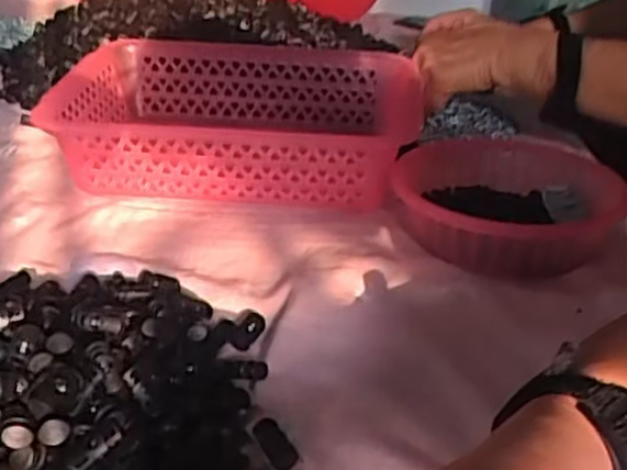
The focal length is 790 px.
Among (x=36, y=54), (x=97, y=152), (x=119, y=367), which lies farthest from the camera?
(x=36, y=54)

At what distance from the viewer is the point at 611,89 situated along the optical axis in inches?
27.47

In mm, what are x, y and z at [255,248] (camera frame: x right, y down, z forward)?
(-43, 10, 583)

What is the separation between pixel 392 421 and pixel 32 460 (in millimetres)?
183

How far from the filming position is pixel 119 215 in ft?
2.028

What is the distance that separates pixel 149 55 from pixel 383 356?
0.426 meters

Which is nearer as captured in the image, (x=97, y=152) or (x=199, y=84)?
(x=97, y=152)

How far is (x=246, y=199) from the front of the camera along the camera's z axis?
0.637 m

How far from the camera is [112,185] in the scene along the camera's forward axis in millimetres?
632

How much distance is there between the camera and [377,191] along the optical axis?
0.619m

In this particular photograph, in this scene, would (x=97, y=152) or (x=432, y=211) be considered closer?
(x=432, y=211)

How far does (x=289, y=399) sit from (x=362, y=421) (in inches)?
1.60

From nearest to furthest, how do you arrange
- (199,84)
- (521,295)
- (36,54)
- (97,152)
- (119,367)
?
(119,367), (521,295), (97,152), (199,84), (36,54)

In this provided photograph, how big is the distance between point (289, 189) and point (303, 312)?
157 mm

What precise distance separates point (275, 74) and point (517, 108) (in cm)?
24.9

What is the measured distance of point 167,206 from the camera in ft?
2.087

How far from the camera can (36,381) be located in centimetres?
36.4

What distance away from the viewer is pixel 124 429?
0.361 metres

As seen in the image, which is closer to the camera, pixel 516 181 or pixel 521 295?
pixel 521 295

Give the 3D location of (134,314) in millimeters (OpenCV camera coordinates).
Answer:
(-106, 47, 468)

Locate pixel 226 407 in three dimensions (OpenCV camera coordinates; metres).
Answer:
(-0.044, 0.087, 0.401)

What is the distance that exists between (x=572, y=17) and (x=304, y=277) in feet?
2.179

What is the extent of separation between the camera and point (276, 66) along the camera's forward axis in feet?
2.474
